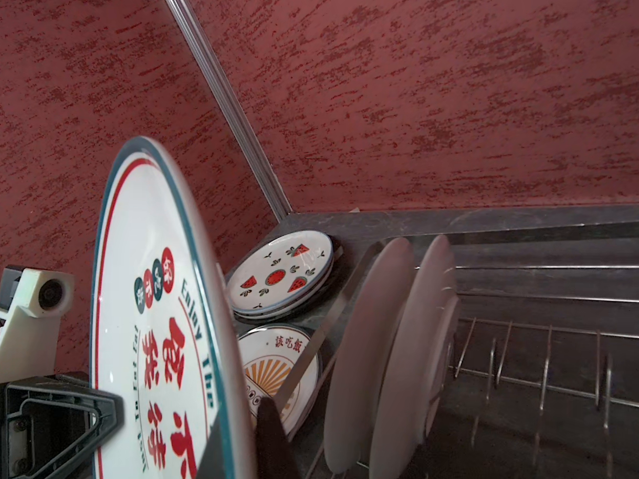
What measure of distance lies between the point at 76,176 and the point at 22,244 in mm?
152

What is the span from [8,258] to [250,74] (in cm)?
58.5

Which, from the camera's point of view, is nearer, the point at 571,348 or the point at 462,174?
the point at 571,348

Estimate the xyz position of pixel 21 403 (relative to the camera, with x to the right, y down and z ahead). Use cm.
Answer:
(-18.4, 9.6, 19.0)

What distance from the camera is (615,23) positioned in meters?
0.420

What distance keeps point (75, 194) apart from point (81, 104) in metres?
0.167

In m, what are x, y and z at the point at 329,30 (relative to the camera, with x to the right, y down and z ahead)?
(0.013, -0.322, 0.583)

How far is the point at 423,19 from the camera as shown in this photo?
502 mm

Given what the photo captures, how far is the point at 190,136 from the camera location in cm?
76.7

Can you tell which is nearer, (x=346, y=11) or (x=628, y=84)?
(x=628, y=84)

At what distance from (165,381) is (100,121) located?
26.31 inches

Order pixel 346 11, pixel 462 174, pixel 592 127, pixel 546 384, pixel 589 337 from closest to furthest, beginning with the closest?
pixel 546 384 < pixel 589 337 < pixel 592 127 < pixel 346 11 < pixel 462 174

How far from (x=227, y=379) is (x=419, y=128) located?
23.64 inches

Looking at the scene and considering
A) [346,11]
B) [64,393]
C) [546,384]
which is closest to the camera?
[64,393]

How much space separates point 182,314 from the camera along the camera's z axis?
0.128 m

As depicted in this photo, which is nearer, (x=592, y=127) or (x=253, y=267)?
(x=592, y=127)

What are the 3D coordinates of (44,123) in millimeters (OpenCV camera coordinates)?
(-507, -202, 555)

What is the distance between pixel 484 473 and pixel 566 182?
0.382m

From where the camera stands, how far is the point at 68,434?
209 millimetres

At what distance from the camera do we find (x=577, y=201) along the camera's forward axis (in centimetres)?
55.4

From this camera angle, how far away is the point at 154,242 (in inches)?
5.99

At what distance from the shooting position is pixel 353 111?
655 mm

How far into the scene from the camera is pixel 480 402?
36.4 cm
